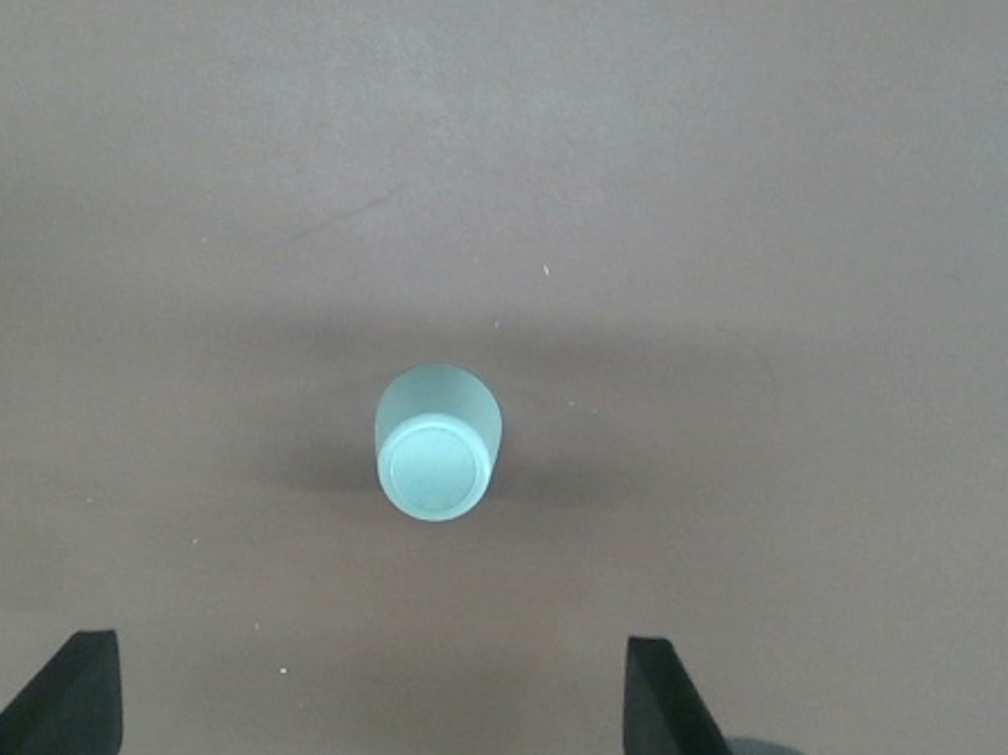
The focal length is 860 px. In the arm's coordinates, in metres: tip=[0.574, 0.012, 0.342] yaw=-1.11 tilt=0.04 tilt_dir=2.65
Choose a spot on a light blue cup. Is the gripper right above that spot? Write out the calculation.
Light blue cup: pixel (440, 420)
Going straight down, the gripper lands at: (431, 368)
Error right in the image ~ 0.007 m
Error up in the image ~ -0.013 m
Image right, in the arm's axes = (cos(yaw), sin(yaw)) = (cos(-1.11), sin(-1.11)) = (0.445, -0.896)
Image up, in the arm's axes = (-sin(yaw), cos(yaw)) = (0.896, 0.445)
Move = error right * image right + error up * image up = 0.007 * (0.445, -0.896) + (-0.013) * (0.896, 0.445) = (-0.009, -0.012) m
Goal = tip + move = (0.574, 0.012) + (-0.009, -0.012) = (0.565, 0.000) m
Distance to move = sqrt((-0.009)**2 + (-0.012)**2) = 0.015 m
Lined up (within 0.02 m)? 0.015 < 0.02, so yes
